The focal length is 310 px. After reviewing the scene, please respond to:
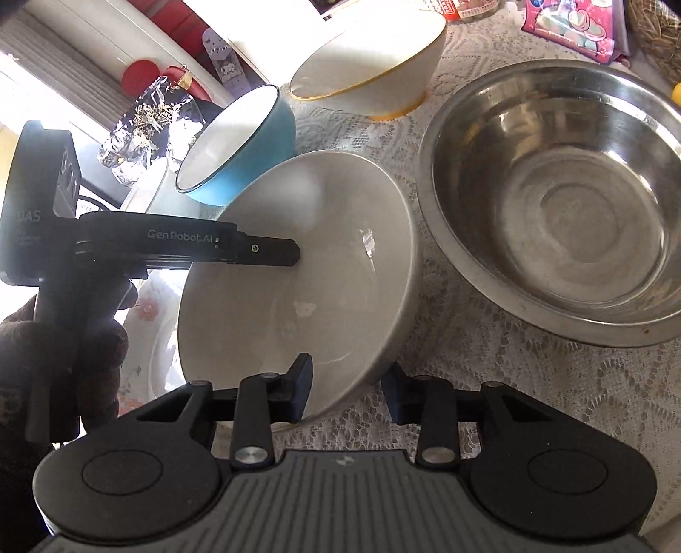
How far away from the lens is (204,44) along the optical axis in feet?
4.092

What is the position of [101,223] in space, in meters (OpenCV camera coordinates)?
(-0.104, -0.027, 0.104)

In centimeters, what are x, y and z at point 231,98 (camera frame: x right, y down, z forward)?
(-63.9, -106.2, 148.6)

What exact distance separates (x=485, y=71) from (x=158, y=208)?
0.362 m

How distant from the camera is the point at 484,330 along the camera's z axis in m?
0.151

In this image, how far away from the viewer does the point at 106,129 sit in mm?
973

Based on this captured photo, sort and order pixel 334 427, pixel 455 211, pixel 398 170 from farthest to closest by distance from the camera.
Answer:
pixel 398 170 → pixel 334 427 → pixel 455 211

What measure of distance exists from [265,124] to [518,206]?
0.195 m

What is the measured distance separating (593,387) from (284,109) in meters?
0.293

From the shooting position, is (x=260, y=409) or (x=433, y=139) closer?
(x=260, y=409)

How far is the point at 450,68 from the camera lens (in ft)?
0.815

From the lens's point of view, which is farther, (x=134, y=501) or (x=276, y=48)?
(x=276, y=48)

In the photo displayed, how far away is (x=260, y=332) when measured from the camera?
0.623ft

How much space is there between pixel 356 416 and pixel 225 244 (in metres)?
0.118

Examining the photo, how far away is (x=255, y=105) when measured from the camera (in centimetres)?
29.0

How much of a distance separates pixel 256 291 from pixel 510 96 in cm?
20.1

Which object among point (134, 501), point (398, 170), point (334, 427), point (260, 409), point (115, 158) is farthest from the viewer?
point (115, 158)

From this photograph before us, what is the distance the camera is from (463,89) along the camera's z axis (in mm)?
149

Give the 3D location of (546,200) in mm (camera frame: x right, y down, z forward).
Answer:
(121, -51, 158)

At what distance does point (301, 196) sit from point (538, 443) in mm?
169

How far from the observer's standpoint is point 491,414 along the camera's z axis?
2.72 inches

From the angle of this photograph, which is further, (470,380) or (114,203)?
(114,203)

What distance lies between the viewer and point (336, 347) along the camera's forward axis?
0.168 meters
